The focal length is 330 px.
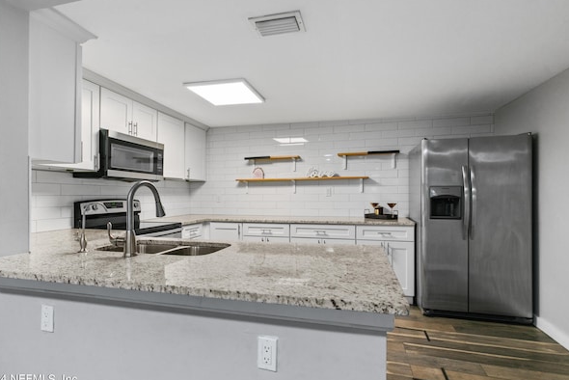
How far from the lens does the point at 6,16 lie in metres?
1.52

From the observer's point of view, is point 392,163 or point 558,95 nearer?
point 558,95

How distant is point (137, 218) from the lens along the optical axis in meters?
3.57

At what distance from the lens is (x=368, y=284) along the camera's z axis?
1101 mm

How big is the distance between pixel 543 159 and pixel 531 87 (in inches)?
26.0

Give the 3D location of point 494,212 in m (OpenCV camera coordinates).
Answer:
(1.96, 0.21, 3.15)

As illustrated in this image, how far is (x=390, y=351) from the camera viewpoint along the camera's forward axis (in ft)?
8.29

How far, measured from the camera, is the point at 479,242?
3184 millimetres

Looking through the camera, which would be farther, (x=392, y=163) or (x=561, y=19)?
(x=392, y=163)

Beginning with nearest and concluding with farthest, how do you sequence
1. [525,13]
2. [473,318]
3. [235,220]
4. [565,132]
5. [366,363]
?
[366,363] → [525,13] → [565,132] → [473,318] → [235,220]

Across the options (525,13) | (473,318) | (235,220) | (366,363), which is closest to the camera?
(366,363)

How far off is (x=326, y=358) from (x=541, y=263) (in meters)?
2.91

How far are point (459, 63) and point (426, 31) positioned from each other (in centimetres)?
65

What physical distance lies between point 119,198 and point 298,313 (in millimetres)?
2973

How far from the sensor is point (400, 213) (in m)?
4.21

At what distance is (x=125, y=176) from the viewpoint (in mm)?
2981

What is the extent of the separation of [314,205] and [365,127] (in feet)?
3.96

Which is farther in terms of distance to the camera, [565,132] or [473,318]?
[473,318]

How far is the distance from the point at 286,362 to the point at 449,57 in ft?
7.52

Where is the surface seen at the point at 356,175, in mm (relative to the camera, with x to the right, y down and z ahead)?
(928, -193, 4355)

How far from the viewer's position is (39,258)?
146 cm

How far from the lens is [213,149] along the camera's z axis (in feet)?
15.8

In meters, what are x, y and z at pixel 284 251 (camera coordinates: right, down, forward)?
(0.00, 0.31, 1.71)
